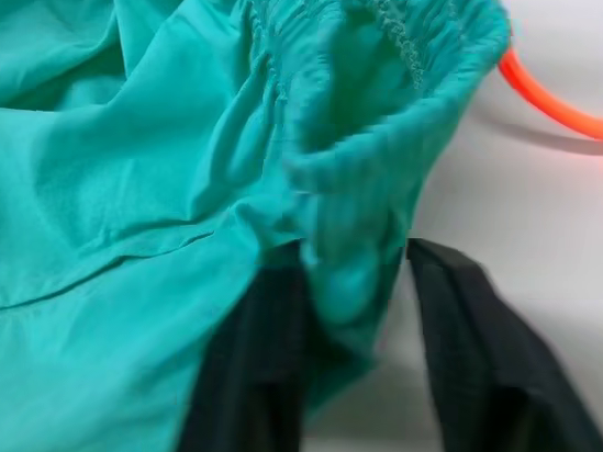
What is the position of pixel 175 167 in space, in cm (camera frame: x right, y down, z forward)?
(-3.6, -1.7, 12.3)

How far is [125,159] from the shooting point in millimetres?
124

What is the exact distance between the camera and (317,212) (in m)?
0.065

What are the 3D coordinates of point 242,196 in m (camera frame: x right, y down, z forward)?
(-0.016, -0.008, 0.116)

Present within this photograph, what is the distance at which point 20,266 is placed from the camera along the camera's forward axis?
0.403ft

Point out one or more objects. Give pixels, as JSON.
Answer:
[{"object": "orange drawstring", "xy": [559, 113]}]

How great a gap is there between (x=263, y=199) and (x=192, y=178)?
0.082 ft

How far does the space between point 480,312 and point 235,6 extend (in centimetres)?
11.2

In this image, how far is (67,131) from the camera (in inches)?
4.89

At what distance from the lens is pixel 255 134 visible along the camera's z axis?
11.7 centimetres

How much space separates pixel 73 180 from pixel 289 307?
0.291 feet

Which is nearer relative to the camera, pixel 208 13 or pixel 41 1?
pixel 208 13

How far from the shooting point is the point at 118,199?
4.67 inches

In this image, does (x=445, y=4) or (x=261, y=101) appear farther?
(x=261, y=101)

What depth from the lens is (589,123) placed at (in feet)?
0.398

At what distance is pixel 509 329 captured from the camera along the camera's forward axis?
0.219 feet

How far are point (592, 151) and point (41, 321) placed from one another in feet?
0.525

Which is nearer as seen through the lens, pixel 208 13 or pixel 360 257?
pixel 360 257
